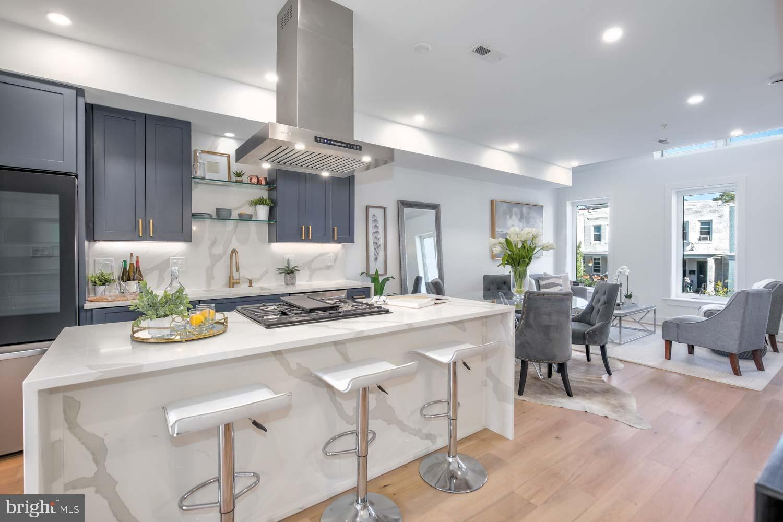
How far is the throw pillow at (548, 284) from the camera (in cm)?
514.8
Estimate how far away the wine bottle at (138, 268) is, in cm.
325.6
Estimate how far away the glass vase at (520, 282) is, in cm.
361.7
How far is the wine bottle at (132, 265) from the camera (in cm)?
323.1
